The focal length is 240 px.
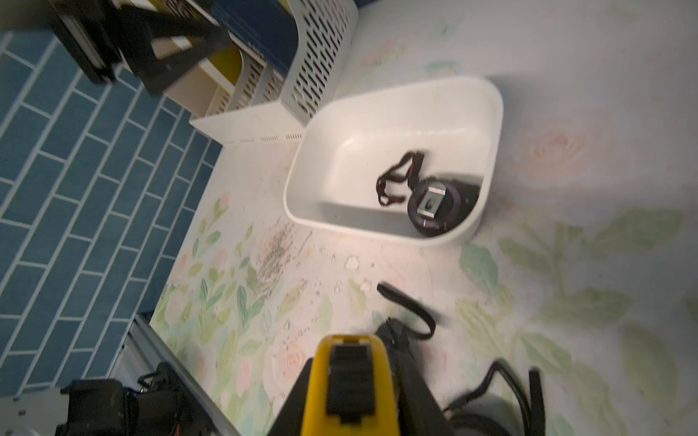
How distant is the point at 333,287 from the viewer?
32.4 cm

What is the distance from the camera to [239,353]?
378 mm

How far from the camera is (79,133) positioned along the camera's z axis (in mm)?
478

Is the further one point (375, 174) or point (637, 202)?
point (375, 174)

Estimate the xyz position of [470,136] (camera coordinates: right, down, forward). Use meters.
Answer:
(0.138, -0.098, 0.286)

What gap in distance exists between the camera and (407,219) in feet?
0.969

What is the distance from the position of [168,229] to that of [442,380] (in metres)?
0.685

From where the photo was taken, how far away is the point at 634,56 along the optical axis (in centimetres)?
22.9

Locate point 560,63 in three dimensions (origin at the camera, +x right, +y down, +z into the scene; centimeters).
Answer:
(22.2, -16.3, 26.2)

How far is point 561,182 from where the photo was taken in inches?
8.97

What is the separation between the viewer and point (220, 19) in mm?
334

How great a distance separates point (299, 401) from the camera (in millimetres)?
66

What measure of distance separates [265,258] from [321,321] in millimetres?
157

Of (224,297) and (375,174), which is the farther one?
(224,297)

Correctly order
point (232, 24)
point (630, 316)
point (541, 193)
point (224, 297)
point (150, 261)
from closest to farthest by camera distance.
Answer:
point (630, 316) → point (541, 193) → point (232, 24) → point (224, 297) → point (150, 261)

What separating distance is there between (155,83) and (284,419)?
0.261m

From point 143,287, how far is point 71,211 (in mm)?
209

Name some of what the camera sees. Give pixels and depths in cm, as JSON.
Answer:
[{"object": "black tape measure", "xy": [434, 207], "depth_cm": 24.2}]
